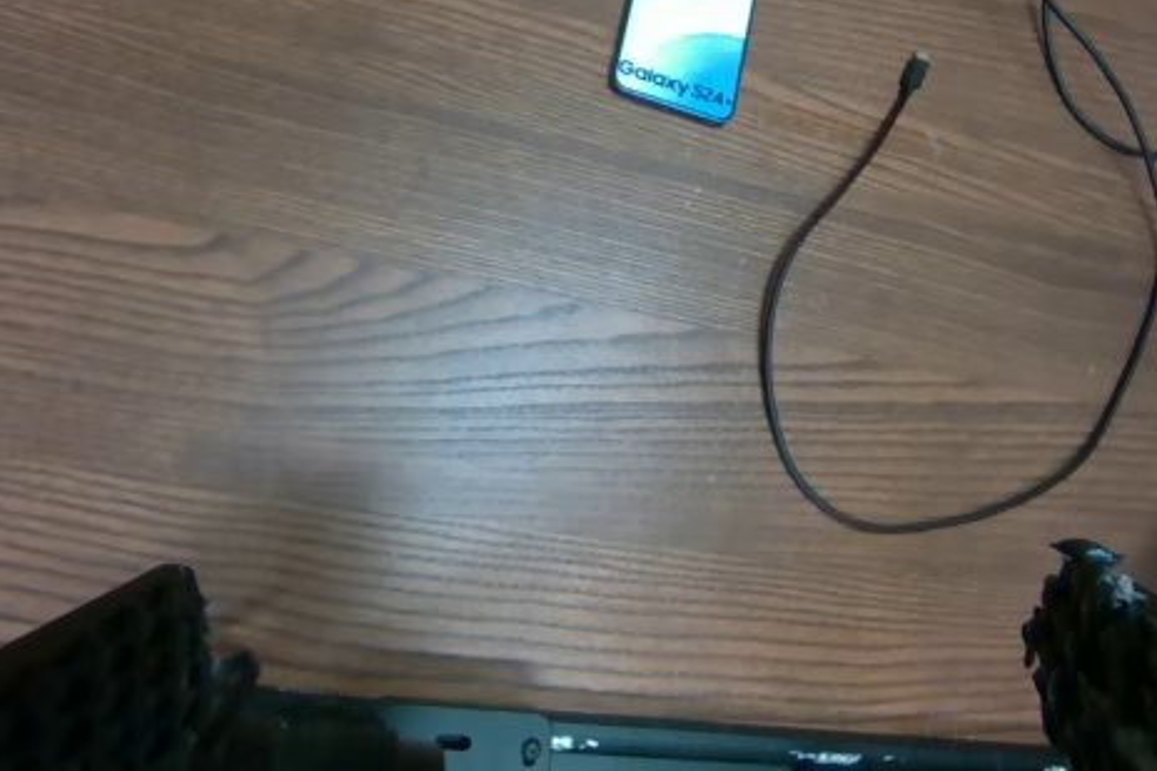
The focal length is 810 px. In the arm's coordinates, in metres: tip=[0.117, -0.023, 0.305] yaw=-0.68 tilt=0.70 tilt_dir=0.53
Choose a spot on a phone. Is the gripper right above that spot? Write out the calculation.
Phone: at (689, 13)
Spot straight below the gripper: (410, 508)
Gap right in the image ≈ 0.145 m
Gap up in the image ≈ 0.284 m
Image right, in the arm's axes = (cos(yaw), sin(yaw)) = (cos(-0.68), sin(-0.68)) = (0.778, -0.629)
Image up, in the arm's axes = (-sin(yaw), cos(yaw)) = (0.629, 0.778)
Move = gap right × image right + gap up × image up = 0.145 × (0.778, -0.629) + 0.284 × (0.629, 0.778) = (0.291, 0.130) m
Target = tip + move = (0.117, -0.023) + (0.291, 0.130) = (0.408, 0.107) m
Distance to move = √(0.291² + 0.130²) = 0.319 m
Lined up (within 0.02 m)? 0.319 ≥ 0.02, so no
